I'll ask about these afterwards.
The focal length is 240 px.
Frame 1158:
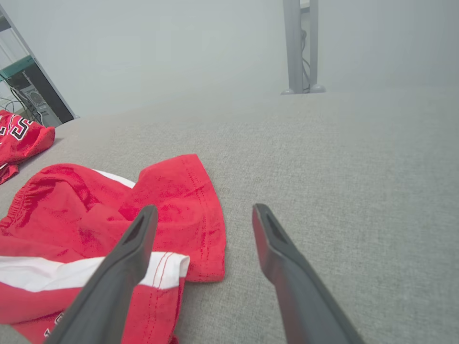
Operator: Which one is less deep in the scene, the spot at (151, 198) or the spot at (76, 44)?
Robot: spot at (151, 198)
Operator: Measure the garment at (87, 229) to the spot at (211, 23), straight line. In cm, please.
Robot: 62.6
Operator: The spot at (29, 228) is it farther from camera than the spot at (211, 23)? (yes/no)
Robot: no
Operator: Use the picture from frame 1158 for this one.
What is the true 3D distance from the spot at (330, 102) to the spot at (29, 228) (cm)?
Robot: 41.0
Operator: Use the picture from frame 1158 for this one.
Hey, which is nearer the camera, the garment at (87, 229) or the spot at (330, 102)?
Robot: garment at (87, 229)
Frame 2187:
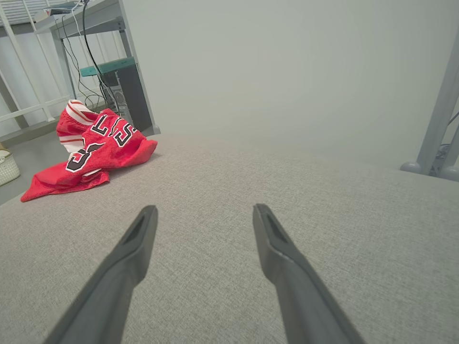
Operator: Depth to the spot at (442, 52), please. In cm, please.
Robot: 48.5
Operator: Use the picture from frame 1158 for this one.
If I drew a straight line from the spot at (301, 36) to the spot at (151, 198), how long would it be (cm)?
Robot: 58.9
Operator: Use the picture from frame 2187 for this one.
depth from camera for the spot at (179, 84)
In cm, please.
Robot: 87.7
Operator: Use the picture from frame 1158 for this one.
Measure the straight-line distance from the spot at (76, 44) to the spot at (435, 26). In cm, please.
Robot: 101.2
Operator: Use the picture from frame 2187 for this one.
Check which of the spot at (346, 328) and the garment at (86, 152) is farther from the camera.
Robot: garment at (86, 152)
